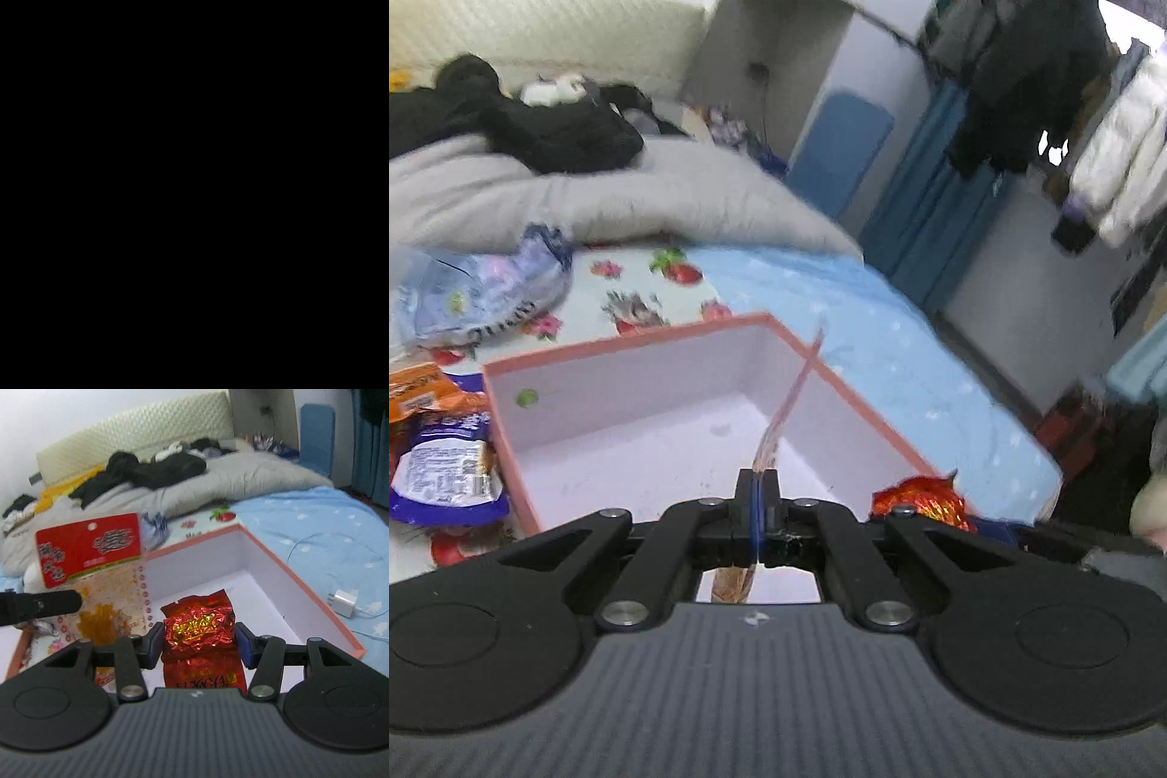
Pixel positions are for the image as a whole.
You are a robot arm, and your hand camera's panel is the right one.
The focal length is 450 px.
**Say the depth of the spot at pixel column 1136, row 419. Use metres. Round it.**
1.26 metres

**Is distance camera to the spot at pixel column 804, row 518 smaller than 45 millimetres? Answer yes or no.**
no

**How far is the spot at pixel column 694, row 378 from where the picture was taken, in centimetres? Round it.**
48 centimetres

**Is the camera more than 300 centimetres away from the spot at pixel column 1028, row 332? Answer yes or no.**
no

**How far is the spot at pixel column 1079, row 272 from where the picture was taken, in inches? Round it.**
67 inches

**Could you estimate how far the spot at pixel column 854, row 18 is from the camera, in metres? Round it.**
1.35 metres

